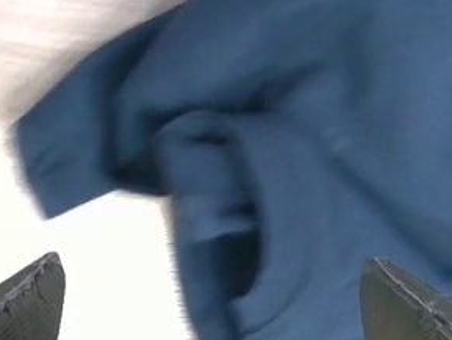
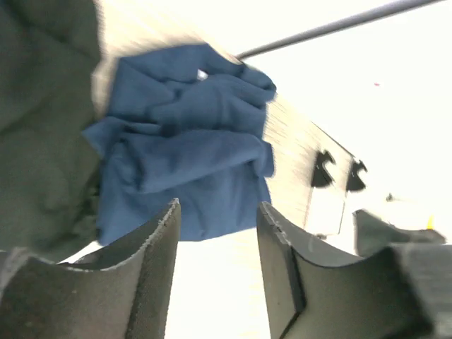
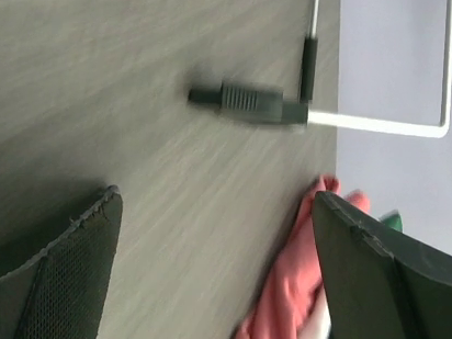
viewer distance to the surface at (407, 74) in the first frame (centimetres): 28
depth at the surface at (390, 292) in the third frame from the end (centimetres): 12
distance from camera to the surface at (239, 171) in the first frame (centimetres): 28
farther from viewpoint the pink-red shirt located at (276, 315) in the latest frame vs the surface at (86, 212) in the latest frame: pink-red shirt located at (276, 315) in the latest frame
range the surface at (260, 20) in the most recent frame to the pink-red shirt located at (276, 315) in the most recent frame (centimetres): 20
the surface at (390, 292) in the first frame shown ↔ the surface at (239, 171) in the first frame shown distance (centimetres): 16
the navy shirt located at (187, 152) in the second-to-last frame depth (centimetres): 26
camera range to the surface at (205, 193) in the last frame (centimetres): 22
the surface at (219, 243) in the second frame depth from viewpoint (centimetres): 40
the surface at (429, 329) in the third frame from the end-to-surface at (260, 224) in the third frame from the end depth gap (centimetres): 18
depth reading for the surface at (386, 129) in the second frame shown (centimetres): 42
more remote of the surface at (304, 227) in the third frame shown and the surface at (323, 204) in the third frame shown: surface at (304, 227) in the third frame shown
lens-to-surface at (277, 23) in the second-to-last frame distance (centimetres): 28
